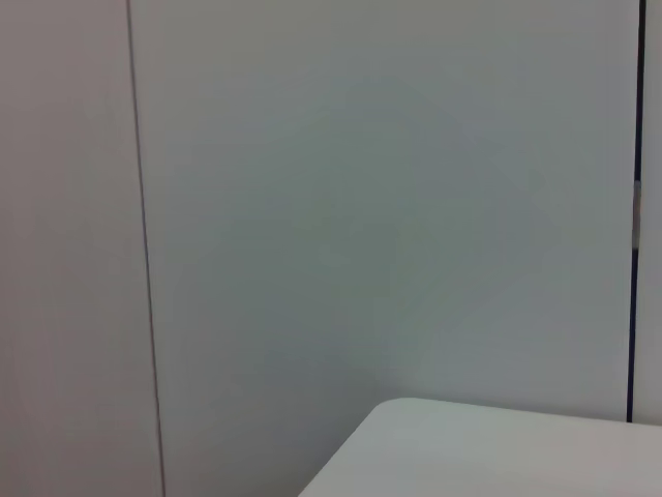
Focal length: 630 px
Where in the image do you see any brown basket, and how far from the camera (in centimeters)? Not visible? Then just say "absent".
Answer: absent
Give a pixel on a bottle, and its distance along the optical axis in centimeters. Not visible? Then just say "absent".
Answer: absent
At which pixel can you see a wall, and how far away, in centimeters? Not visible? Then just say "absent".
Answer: <393, 207>, 48.9 centimetres
